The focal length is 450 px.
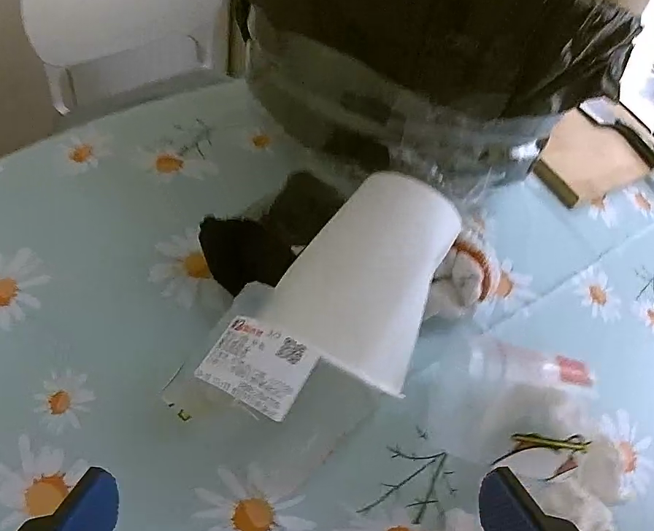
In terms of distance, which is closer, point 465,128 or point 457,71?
point 457,71

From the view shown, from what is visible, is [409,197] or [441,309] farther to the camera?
[441,309]

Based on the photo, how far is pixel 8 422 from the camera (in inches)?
7.18

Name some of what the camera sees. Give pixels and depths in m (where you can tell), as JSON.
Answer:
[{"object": "black liner", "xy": [433, 55], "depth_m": 0.197}, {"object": "clear labelled plastic container", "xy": [255, 376]}, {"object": "black scrap", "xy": [244, 248], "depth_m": 0.222}, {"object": "white chair", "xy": [123, 11], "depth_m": 0.733}, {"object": "white paper cup", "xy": [364, 288], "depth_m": 0.183}, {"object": "red label", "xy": [574, 371], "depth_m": 0.188}]

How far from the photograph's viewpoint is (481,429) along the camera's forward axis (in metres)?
0.18

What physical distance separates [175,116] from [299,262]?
229mm

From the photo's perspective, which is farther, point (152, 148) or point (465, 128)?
point (152, 148)

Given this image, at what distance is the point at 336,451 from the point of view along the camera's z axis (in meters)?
0.21

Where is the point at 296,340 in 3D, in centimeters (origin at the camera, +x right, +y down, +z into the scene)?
(-1.1, 2.7, 16.0)

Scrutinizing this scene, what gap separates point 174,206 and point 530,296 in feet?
0.83

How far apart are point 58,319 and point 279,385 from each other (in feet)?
0.51

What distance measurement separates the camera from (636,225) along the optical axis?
1.312ft

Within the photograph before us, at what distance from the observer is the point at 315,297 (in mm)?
181

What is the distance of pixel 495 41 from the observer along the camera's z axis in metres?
0.18

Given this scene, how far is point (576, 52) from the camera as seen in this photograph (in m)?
0.18

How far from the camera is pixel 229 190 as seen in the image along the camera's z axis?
0.30 meters

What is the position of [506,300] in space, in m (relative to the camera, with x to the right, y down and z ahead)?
(0.123, 0.021, 0.291)

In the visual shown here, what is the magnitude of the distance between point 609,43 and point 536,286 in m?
0.18
